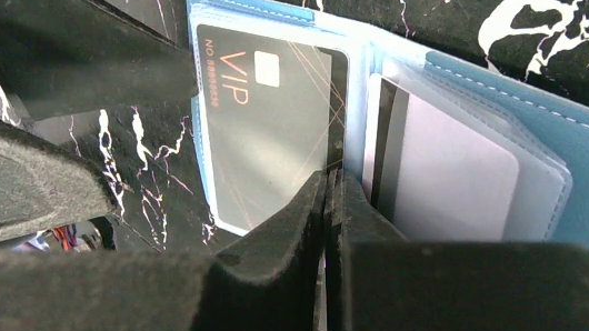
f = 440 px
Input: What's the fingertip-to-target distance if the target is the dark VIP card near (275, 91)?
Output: about 3.4 centimetres
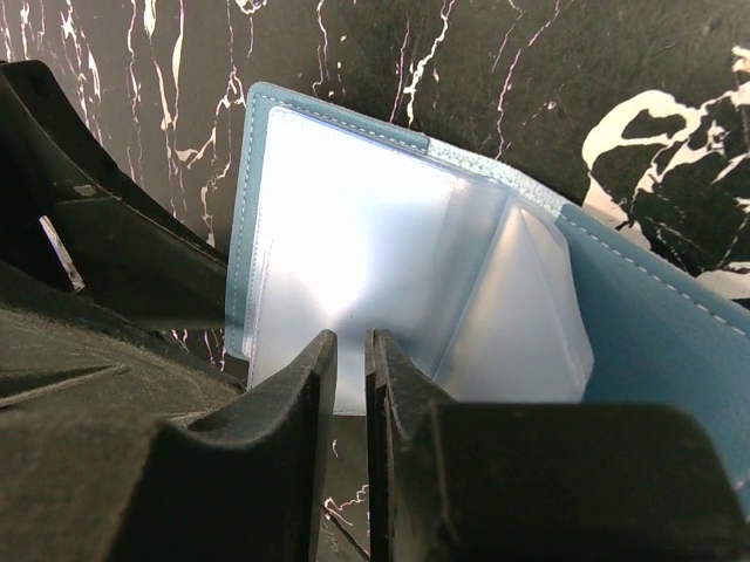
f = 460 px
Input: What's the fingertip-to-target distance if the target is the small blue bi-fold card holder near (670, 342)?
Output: about 8.8 centimetres
